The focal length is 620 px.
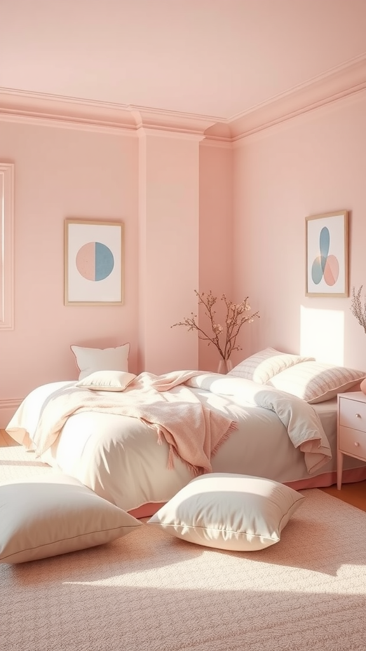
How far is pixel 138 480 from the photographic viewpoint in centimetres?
333

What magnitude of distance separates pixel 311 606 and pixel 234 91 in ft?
12.5

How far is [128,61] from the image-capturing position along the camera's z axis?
420 cm

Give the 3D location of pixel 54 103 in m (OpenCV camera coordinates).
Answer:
(-1.10, -1.90, 5.33)

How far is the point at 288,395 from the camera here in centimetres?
395

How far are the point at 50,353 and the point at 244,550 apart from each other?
10.4 feet

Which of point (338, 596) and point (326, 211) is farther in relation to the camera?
point (326, 211)

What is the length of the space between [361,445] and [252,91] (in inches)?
111

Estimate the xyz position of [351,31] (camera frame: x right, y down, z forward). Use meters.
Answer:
(0.99, -1.73, 3.68)

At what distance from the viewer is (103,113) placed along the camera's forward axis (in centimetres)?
559

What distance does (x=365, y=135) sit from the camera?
4445 millimetres

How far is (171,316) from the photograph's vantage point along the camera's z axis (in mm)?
5844

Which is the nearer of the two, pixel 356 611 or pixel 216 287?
pixel 356 611

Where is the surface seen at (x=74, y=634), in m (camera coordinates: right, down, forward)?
(-0.38, 1.09, 2.20)

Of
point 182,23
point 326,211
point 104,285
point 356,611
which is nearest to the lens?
point 356,611

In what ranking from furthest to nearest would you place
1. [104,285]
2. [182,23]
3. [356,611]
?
[104,285], [182,23], [356,611]

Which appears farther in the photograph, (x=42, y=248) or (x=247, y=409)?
(x=42, y=248)

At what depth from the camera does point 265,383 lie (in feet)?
15.4

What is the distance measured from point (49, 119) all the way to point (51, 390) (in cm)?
241

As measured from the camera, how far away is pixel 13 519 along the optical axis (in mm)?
2684

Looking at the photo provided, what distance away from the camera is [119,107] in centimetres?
529

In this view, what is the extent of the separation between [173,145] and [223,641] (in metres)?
4.54

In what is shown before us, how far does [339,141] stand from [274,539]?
3137 mm
